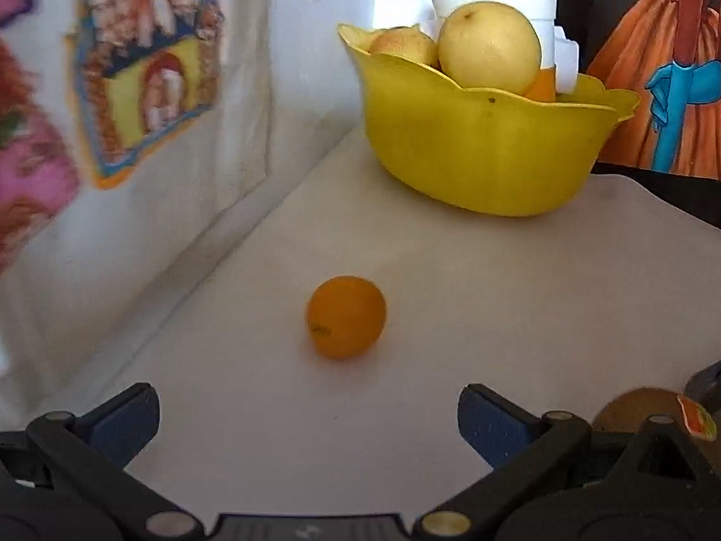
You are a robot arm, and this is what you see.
- nearer item, the small orange vs the yellow bowl: The small orange.
- the small orange width (real): 34 millimetres.
- the pale round fruit observed depth: 195 millimetres.
